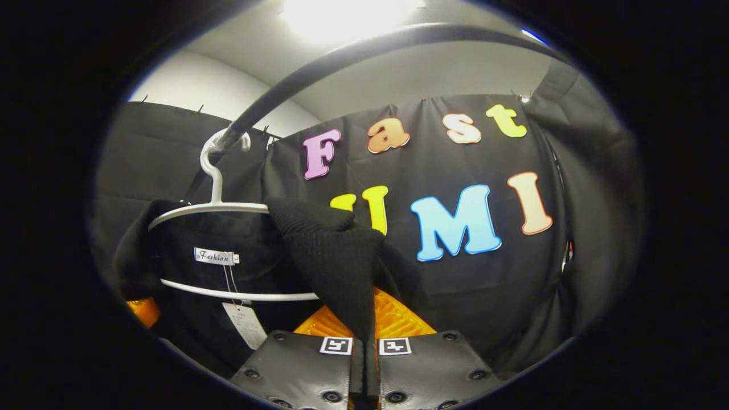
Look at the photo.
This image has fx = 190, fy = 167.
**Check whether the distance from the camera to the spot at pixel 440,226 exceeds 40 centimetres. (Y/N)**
Y

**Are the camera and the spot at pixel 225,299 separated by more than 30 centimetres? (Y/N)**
N

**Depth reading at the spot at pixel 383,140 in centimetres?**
87.6 centimetres

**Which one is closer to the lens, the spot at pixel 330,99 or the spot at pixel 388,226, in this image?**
the spot at pixel 388,226

